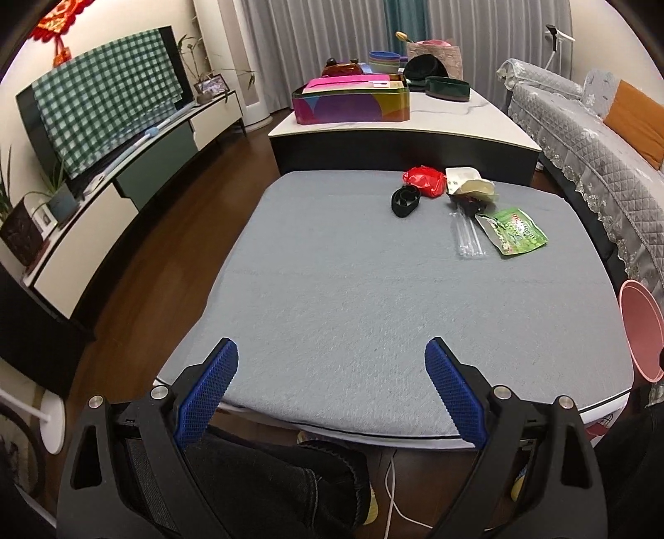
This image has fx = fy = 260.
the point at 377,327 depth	0.29 m
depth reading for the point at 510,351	0.24 m
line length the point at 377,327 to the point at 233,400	0.19 m
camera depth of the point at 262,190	1.14 m
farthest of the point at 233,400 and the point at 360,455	The point at 360,455
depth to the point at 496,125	0.43 m
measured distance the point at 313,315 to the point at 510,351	0.25 m
